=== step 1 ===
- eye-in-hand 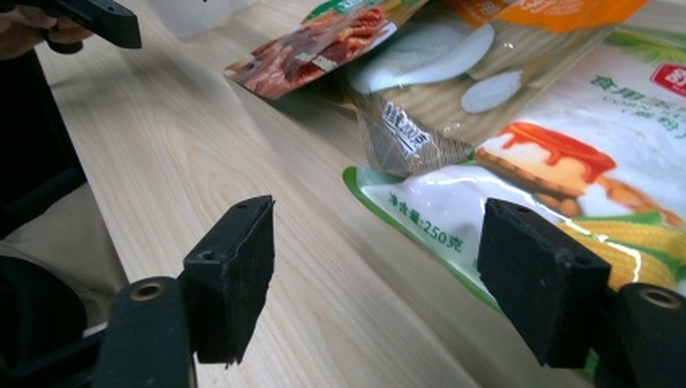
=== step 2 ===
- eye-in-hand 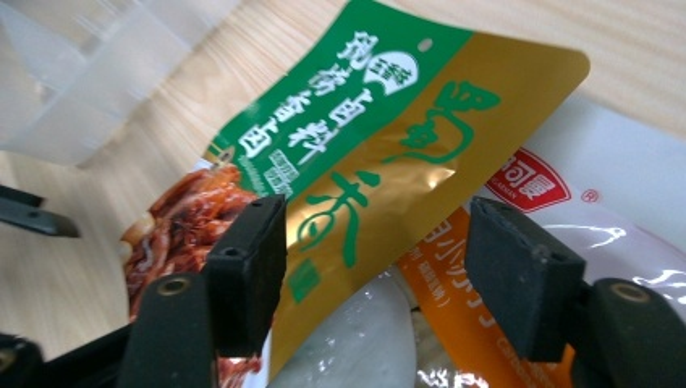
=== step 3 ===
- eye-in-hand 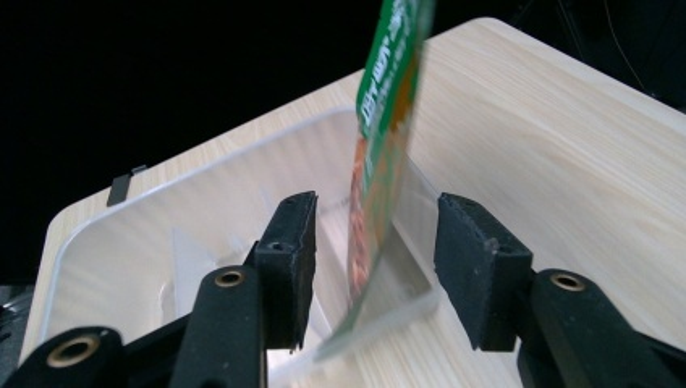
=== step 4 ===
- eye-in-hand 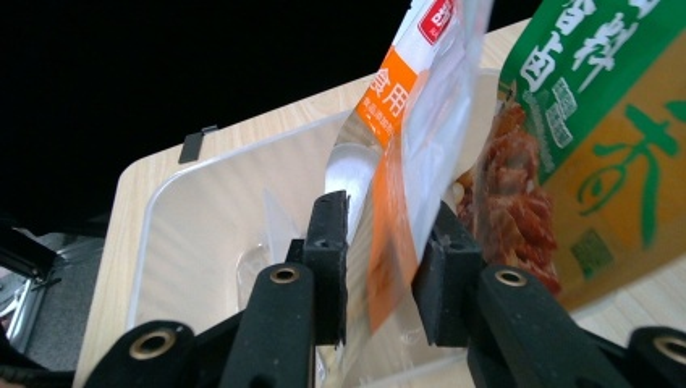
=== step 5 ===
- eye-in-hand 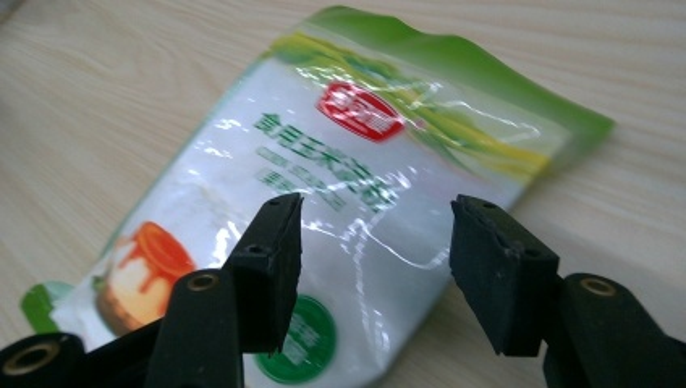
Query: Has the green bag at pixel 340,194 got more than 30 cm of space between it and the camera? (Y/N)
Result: N
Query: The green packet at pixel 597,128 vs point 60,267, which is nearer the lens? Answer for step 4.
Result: green packet at pixel 597,128
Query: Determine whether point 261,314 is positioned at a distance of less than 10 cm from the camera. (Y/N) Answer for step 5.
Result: Y
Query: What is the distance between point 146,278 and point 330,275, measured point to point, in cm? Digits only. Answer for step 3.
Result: 15.5
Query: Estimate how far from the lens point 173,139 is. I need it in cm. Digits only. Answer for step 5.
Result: 20.0
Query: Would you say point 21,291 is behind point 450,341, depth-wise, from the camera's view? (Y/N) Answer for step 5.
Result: Y
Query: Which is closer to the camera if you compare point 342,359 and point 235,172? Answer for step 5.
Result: point 342,359
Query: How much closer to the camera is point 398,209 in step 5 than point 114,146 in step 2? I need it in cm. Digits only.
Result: 14.4
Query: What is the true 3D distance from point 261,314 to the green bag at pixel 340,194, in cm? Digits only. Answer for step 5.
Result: 6.3
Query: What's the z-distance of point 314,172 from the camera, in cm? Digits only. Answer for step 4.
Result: 24.8
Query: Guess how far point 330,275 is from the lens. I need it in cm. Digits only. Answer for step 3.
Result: 28.4
